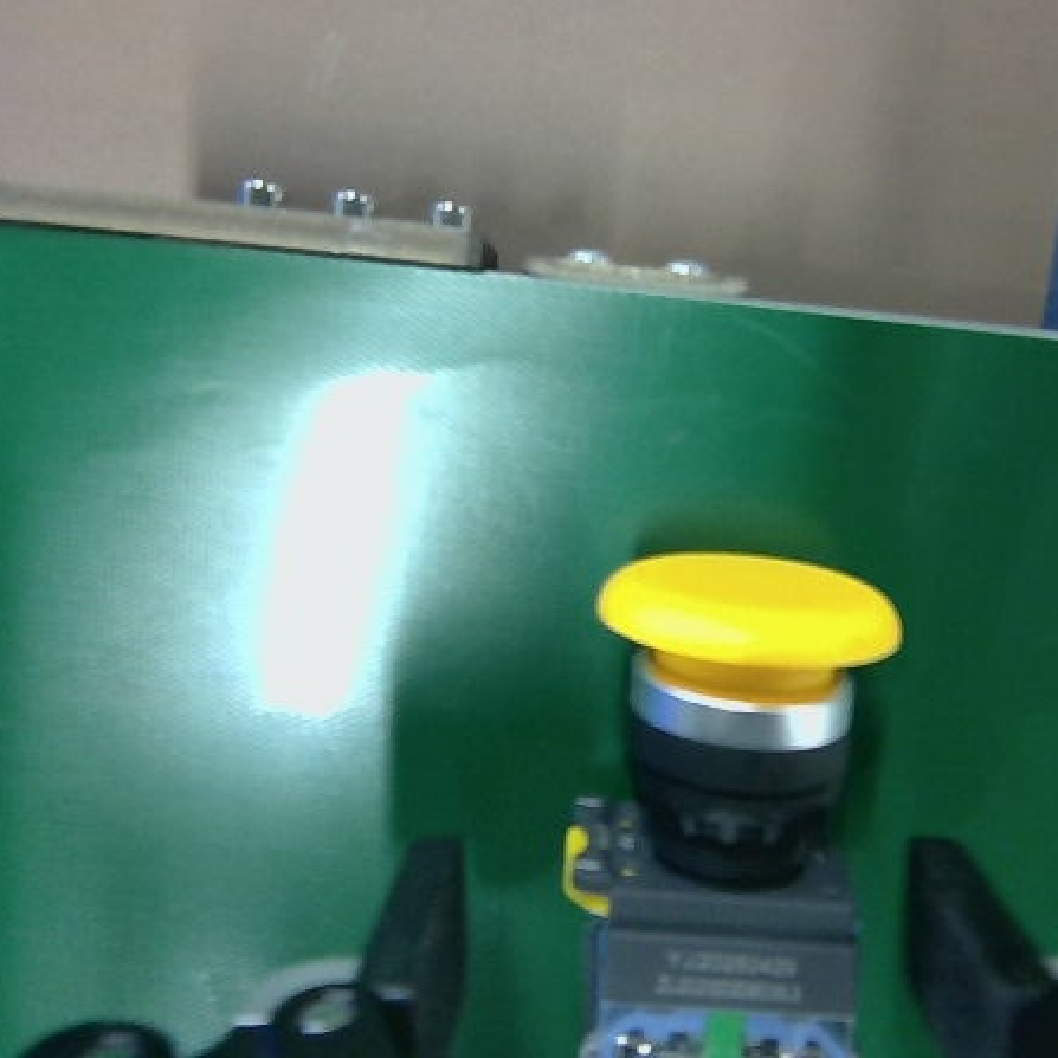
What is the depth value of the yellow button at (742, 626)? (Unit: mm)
~148 millimetres
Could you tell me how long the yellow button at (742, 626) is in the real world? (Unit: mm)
~43 millimetres
